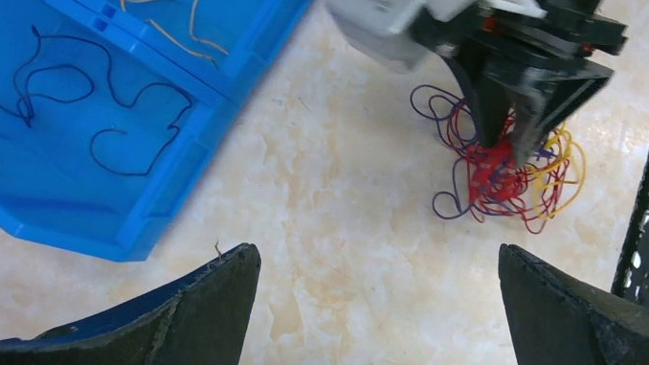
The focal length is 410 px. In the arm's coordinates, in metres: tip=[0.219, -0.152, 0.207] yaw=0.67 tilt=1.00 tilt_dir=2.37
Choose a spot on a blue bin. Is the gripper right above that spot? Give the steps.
Blue bin: pixel (50, 186)
Going straight down, the gripper lands at: (424, 254)
Gap right in the picture ≈ -0.302 m
Gap up in the picture ≈ 0.054 m
Picture right, in the arm's axes = (cos(yaw), sin(yaw)) = (cos(0.67), sin(0.67)) = (0.784, 0.621)
Picture up, in the arm's axes = (-sin(yaw), cos(yaw)) = (-0.621, 0.784)
Move = gap right · picture right + gap up · picture up = -0.302 · (0.784, 0.621) + 0.054 · (-0.621, 0.784) = (-0.270, -0.145) m
Target = tip + move = (0.219, -0.152) + (-0.270, -0.145) = (-0.051, -0.297) m
Length of the move = √((-0.270)² + (-0.145)²) = 0.306 m
Lined up (within 0.02 m)? 0.306 ≥ 0.02, so no
